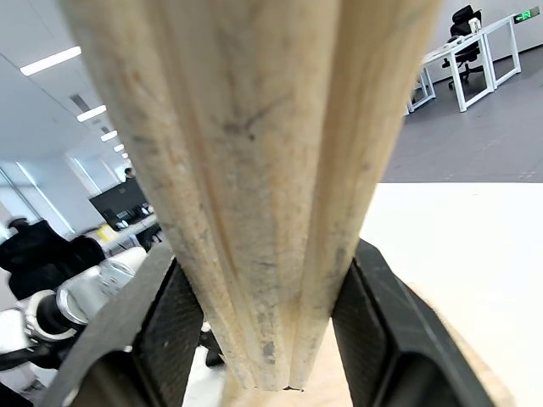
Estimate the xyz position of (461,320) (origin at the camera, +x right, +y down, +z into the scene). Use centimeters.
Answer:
(18.6, 9.6, 24.8)

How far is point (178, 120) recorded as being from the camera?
0.144 feet

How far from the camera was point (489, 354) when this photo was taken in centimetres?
21.1

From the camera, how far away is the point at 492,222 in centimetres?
33.4

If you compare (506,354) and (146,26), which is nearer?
(146,26)

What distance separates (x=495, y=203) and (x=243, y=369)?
42.3 cm

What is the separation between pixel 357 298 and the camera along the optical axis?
6.2cm

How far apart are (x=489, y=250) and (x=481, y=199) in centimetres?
11.8

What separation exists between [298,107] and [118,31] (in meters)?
0.027

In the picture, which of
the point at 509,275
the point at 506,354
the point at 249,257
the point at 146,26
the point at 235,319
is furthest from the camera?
the point at 509,275

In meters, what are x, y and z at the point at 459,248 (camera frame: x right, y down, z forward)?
(0.241, 0.036, 0.325)

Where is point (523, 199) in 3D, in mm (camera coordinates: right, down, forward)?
(340, -28, 341)

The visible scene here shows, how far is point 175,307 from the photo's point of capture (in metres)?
0.063

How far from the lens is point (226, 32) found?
0.036 metres

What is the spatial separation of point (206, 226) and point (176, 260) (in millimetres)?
18

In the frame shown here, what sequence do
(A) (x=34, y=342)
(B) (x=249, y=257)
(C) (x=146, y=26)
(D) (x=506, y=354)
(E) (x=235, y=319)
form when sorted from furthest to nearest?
(A) (x=34, y=342), (D) (x=506, y=354), (E) (x=235, y=319), (B) (x=249, y=257), (C) (x=146, y=26)

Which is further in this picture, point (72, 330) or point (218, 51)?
point (72, 330)

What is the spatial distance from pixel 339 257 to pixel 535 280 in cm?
30.5

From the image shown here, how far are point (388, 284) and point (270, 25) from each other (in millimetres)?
56

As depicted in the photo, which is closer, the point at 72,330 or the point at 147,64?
the point at 147,64

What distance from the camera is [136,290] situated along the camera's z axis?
6.1cm

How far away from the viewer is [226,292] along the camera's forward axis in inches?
2.81

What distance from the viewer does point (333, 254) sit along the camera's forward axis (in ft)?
0.203
